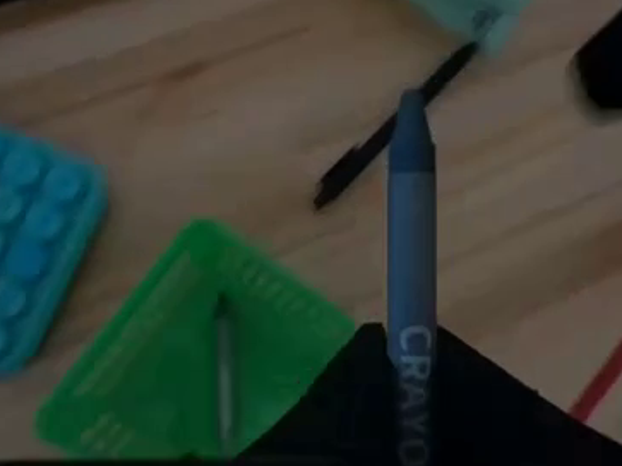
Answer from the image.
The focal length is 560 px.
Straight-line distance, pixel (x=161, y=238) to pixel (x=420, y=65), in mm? Best guess: 183 mm.
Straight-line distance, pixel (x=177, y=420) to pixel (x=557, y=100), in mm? Best guess: 297 mm.
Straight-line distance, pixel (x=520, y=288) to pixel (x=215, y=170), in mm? Best guess: 190 mm.
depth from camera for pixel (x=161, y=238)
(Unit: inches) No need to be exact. Approximately 12 in.
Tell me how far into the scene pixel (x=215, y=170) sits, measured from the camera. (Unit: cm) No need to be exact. That's 31 cm.
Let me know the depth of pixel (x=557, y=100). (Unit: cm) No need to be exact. It's roughly 35 cm from the lens.
